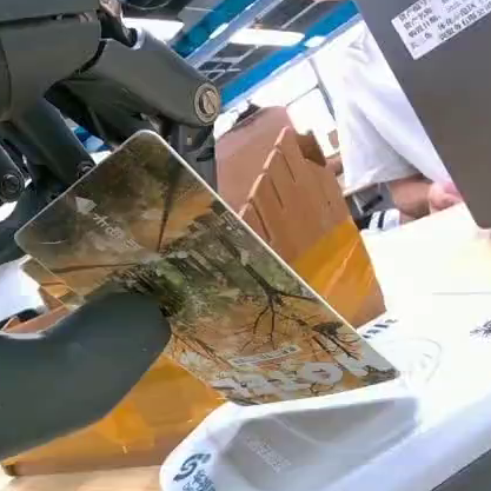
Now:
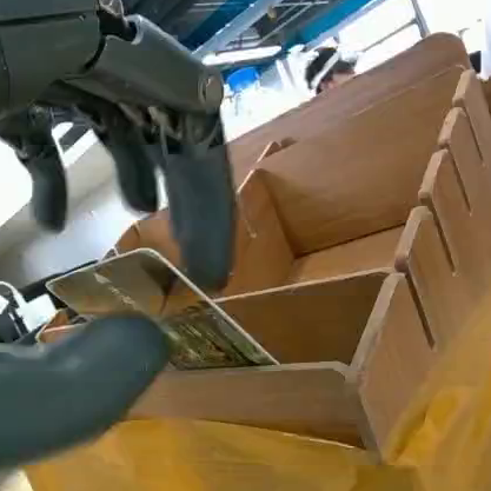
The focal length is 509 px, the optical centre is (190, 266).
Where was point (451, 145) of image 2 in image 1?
[269, 171]
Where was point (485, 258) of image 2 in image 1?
[296, 238]
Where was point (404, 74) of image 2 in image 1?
[256, 130]
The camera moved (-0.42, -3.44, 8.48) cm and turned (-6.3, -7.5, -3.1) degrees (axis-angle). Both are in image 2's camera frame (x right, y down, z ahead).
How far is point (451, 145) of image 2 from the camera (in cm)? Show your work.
Match in image 1: (269, 171)
Lens distortion: small
Corrected for the turn = (269, 171) rotated by (6.3, 7.5, 3.1) degrees = (349, 114)
Parallax in x = 349 - 451 = -102 px
Pixels from centre = 349 - 190 = 159 px
Depth = (focal length · move right - pixels from centre · move ahead) / parallax = (509 · (-0.42) - 159 · 8.48) / (-102) = (-213.78 - 1348.32) / (-102) = -1562.1 / (-102) = 15.3 cm
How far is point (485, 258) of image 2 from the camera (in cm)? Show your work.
Match in image 1: (296, 238)
Lens distortion: small
Corrected for the turn = (296, 238) rotated by (6.3, 7.5, 3.1) degrees = (373, 187)
Parallax in x = 373 - 485 = -112 px
Pixels from centre = 373 - 190 = 183 px
Depth = (focal length · move right - pixels from centre · move ahead) / parallax = (509 · (-0.42) - 183 · 8.48) / (-112) = (-213.78 - 1551.84) / (-112) = -1765.62 / (-112) = 15.8 cm
